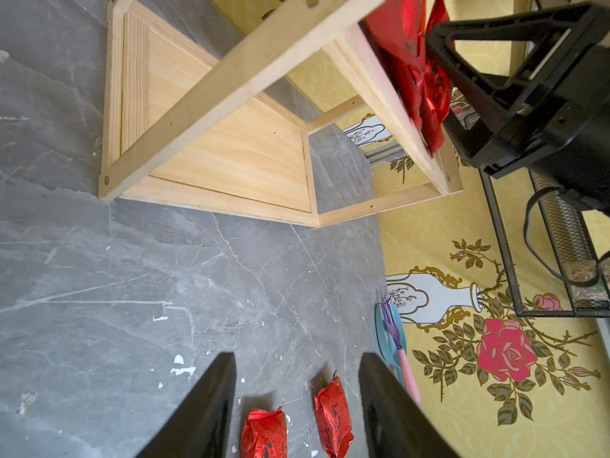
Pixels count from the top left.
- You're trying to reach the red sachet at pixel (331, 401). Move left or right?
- Hmm, right.
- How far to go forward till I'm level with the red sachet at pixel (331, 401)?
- It's 15.1 centimeters.
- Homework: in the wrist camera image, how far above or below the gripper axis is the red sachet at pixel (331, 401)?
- A correction of 28.4 centimeters down.
